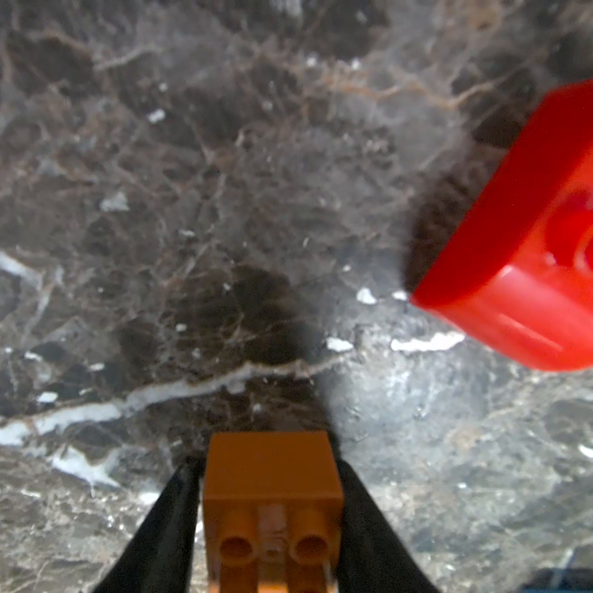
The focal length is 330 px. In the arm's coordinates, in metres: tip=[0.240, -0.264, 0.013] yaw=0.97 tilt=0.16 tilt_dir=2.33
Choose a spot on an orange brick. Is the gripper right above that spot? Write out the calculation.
Orange brick: pixel (272, 477)
Going straight down, the gripper lands at: (258, 475)
Error right in the image ≈ 0.002 m
Error up in the image ≈ 0.013 m
Image right, in the arm's axes = (cos(yaw), sin(yaw)) = (cos(0.97), sin(0.97)) = (0.565, 0.825)
Image up, in the arm's axes = (-sin(yaw), cos(yaw)) = (-0.825, 0.565)
Move = error right × image right + error up × image up = 0.002 × (0.565, 0.825) + 0.013 × (-0.825, 0.565) = (-0.010, 0.009) m
Target = tip + move = (0.240, -0.264) + (-0.010, 0.009) = (0.230, -0.255) m
Distance to move = √((-0.010)² + 0.009²) = 0.013 m
Lined up (within 0.02 m)? 0.013 < 0.02, so yes
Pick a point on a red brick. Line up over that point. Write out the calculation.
Red brick: pixel (582, 227)
Going straight down, the gripper lands at: (258, 475)
Error right in the image ≈ 0.050 m
Error up in the image ≈ 0.070 m
Image right, in the arm's axes = (cos(yaw), sin(yaw)) = (cos(0.97), sin(0.97)) = (0.565, 0.825)
Image up, in the arm's axes = (-sin(yaw), cos(yaw)) = (-0.825, 0.565)
Move = error right × image right + error up × image up = 0.050 × (0.565, 0.825) + 0.070 × (-0.825, 0.565) = (-0.030, 0.081) m
Target = tip + move = (0.240, -0.264) + (-0.030, 0.081) = (0.210, -0.183) m
Distance to move = √((-0.030)² + 0.081²) = 0.086 m
Lined up already (within 0.02 m)? 0.086 ≥ 0.02, so no
